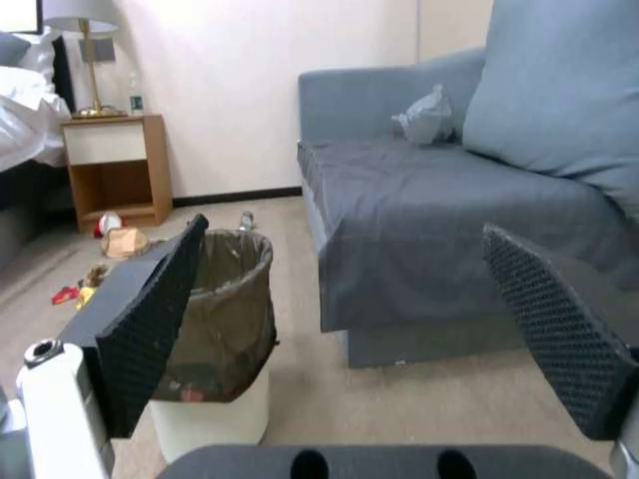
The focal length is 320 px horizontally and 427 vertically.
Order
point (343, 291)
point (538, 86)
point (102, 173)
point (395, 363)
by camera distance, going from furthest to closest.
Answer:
point (102, 173)
point (538, 86)
point (395, 363)
point (343, 291)

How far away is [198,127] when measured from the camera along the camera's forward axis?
1826 mm

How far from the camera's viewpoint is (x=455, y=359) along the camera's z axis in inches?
28.44

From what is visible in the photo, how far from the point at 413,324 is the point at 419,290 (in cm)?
9.2

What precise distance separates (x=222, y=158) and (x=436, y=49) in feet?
4.100

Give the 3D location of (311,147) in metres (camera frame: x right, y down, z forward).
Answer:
(-0.033, -0.272, 1.271)

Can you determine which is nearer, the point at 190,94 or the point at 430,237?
the point at 430,237

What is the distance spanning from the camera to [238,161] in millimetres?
1911

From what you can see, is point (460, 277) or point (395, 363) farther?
point (395, 363)

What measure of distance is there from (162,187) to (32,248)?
0.582 m

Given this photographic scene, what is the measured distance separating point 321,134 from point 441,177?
1.085m

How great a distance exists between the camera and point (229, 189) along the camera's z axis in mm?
1947

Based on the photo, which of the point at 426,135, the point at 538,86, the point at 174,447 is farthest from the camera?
the point at 426,135

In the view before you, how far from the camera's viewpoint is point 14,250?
138.0cm

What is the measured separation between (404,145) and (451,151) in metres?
0.208

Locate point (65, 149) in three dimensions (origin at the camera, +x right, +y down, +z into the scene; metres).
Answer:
(-1.190, -0.318, 1.498)

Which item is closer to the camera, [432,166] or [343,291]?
[343,291]

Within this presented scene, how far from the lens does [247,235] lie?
0.619m

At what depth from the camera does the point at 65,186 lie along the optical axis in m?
1.770

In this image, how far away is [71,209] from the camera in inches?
70.86

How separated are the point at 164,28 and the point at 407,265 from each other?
1687mm

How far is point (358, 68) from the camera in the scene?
5.690 ft

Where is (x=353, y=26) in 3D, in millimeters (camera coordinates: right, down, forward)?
(185, -900, 1809)
